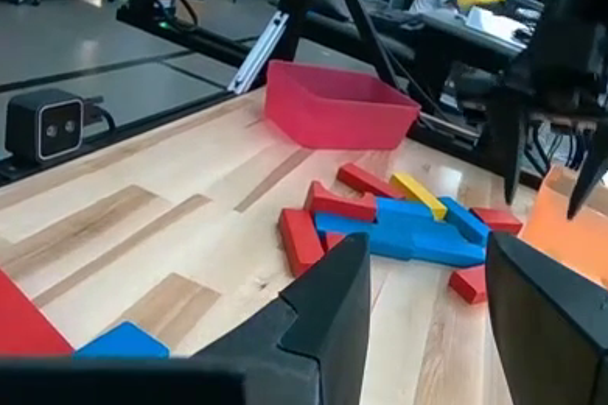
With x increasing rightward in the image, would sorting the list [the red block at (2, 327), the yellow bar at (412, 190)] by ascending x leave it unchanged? yes
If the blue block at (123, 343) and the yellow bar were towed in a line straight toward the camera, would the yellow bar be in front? no
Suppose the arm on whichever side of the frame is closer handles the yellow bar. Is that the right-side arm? yes
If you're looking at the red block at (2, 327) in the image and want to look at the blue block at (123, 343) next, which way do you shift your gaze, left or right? right
